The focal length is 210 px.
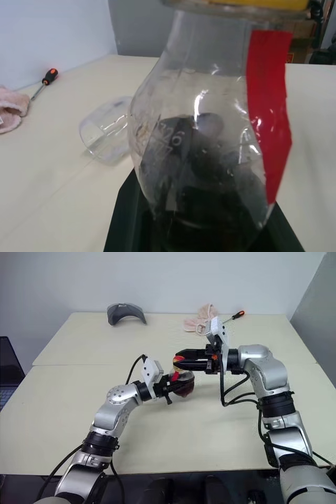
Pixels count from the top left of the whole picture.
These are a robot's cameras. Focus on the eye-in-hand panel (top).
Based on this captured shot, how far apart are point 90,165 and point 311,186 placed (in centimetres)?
25.1

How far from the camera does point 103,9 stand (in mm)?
733

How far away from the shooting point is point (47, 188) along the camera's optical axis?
0.779ft

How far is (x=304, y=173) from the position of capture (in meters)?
0.223

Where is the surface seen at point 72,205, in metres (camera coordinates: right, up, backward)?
(-0.099, -0.080, -0.215)

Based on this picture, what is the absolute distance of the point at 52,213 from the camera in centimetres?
20.9

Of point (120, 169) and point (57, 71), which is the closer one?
point (120, 169)

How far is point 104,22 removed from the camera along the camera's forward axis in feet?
2.460

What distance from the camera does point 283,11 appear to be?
74 millimetres

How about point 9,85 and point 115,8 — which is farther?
point 115,8

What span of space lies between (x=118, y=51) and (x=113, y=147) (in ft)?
2.120

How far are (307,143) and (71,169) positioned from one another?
30.2 centimetres

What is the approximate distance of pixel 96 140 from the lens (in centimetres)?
27.4

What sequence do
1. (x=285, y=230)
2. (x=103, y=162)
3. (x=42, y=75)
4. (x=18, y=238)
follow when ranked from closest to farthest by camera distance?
(x=285, y=230) < (x=18, y=238) < (x=103, y=162) < (x=42, y=75)

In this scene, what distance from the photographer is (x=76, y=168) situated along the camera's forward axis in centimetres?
26.2

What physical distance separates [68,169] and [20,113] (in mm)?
223

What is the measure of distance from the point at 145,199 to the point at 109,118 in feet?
0.694

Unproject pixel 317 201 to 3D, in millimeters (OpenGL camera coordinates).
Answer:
(141, -68, -194)

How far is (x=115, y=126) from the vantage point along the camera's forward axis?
268 mm

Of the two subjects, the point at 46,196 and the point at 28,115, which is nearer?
the point at 46,196

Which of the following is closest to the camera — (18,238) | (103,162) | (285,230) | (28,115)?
(285,230)

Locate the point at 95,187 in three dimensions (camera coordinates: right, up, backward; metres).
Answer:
(-0.081, -0.066, -0.233)

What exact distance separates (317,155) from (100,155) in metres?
0.270
